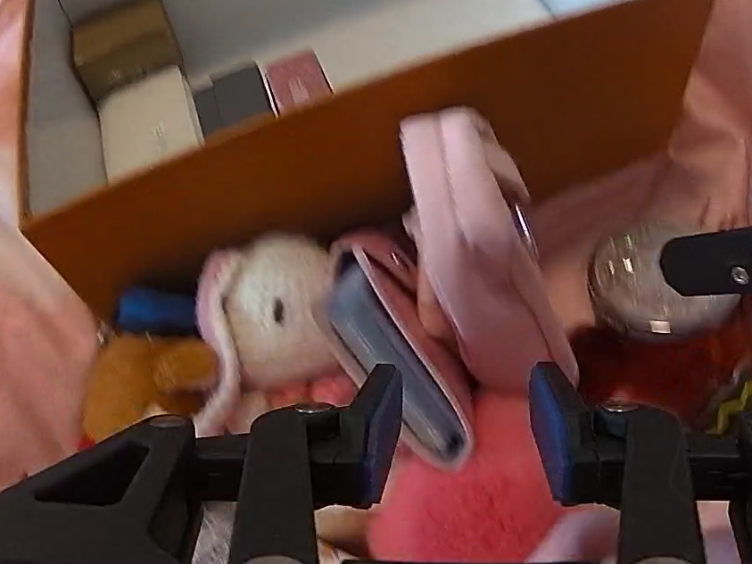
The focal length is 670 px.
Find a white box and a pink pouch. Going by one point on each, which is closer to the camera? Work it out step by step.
White box: pixel (145, 140), depth ≈ 32.9 cm
Pink pouch: pixel (483, 252), depth ≈ 19.6 cm
Compare the depths: 19.6 < 32.9
Closer: pink pouch
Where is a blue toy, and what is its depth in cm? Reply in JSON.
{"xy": [153, 309], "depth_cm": 22.5}
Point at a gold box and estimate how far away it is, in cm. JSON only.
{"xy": [125, 41], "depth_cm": 33.2}
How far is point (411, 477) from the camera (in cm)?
20.3
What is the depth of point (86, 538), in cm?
5.9
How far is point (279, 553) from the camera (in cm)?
6.4
